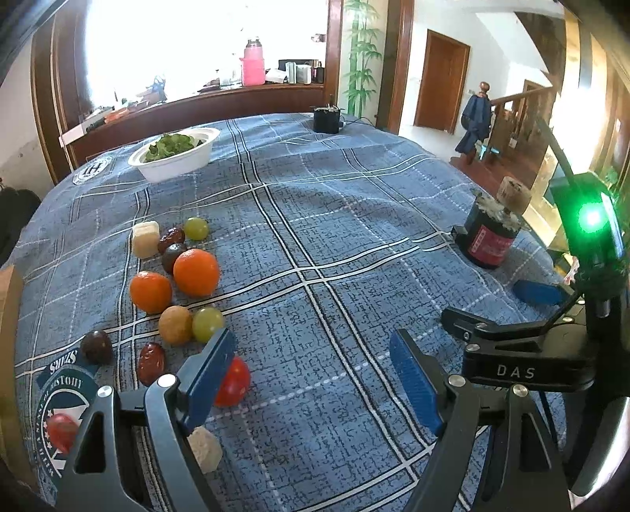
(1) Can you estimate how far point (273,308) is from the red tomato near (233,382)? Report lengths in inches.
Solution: 2.5
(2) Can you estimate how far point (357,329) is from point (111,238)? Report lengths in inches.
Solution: 11.2
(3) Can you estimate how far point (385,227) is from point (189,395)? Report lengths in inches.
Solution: 8.6
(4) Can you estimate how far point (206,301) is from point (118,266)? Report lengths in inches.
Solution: 4.7
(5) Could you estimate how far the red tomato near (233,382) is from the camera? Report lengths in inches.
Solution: 4.4
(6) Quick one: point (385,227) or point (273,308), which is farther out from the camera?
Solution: point (385,227)
